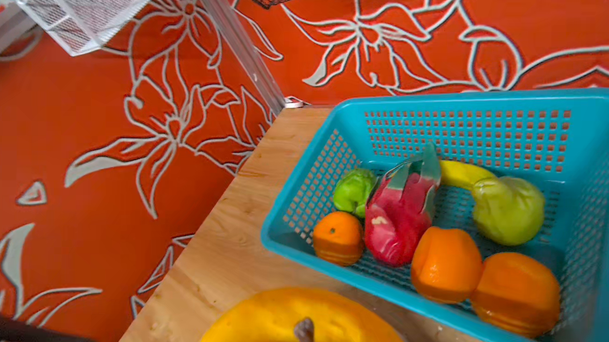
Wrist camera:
Would the dragon fruit at [401, 205] overhang the gripper less than the teal basket at [565, 139] does?
yes

Suppose a drawer is sized exactly for the teal basket at [565, 139]. Could the dragon fruit at [401, 205] go in it?
yes

